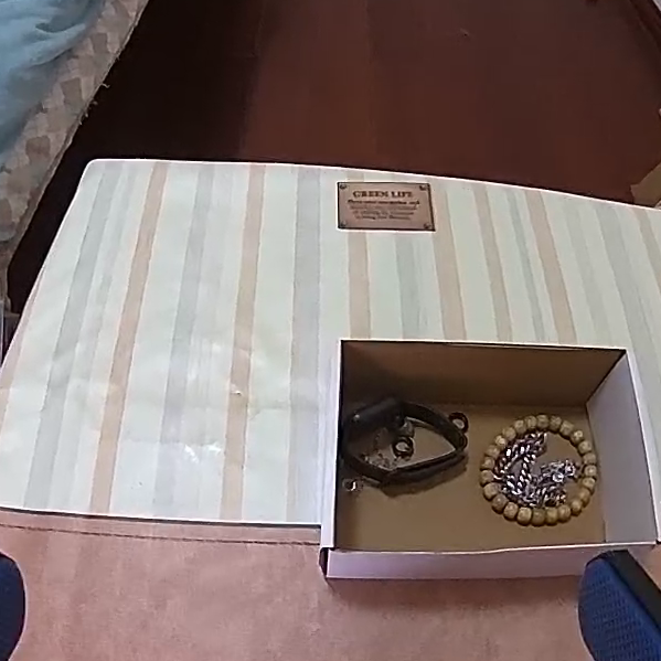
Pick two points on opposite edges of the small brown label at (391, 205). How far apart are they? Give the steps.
Physical size ≈ 7.4 cm
Edges: (338, 204), (432, 206)
Apparent size = √((432 − 338)² + (206 − 204)²) = 94 px
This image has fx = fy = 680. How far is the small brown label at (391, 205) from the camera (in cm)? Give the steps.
Distance from the camera = focal length × physical size ÷ apparent size = 680 × 7.4 ÷ 94 = 53.5 cm
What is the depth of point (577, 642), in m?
0.35
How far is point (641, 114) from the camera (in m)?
1.26
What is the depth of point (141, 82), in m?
1.32
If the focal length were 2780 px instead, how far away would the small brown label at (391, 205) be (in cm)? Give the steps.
Distance from the camera = focal length × physical size ÷ apparent size = 2780 × 7.4 ÷ 94 = 218.9 cm
